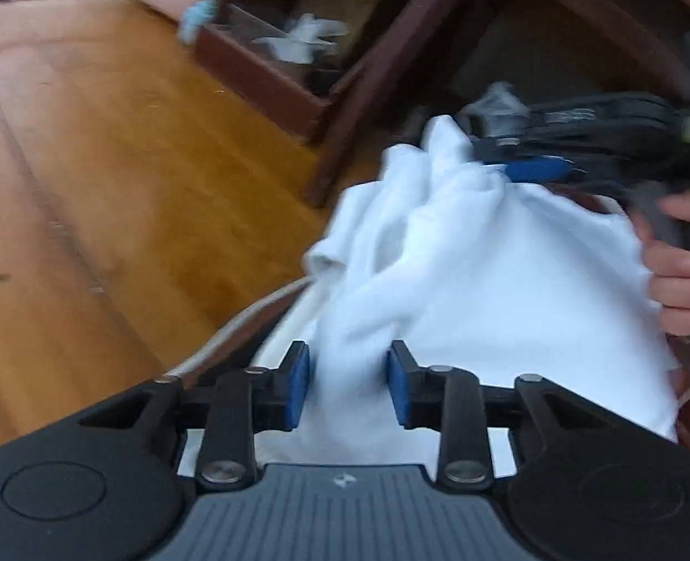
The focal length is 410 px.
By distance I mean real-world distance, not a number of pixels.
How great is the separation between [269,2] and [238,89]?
0.262 m

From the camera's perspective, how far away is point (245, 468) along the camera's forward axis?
0.065 meters

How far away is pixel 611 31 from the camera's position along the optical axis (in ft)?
1.040

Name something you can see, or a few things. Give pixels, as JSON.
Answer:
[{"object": "white garment", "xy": [476, 290]}]

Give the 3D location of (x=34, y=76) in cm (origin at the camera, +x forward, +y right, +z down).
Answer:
(45.8, -50.5, -32.2)

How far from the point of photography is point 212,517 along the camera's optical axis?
5.3cm

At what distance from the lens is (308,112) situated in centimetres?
63.7

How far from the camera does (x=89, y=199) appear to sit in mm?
380

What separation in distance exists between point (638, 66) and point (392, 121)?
1.906ft

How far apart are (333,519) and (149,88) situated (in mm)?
713

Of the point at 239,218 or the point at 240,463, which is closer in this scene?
the point at 240,463

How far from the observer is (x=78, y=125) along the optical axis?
44.2cm

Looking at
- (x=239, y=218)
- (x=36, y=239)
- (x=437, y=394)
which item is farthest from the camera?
(x=239, y=218)

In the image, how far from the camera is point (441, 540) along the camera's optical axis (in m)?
0.050

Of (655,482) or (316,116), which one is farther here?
(316,116)

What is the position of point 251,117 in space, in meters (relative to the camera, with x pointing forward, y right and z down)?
(0.665, -0.163, -0.282)

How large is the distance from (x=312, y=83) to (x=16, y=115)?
47.7 centimetres

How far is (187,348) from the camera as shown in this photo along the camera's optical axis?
1.100 ft
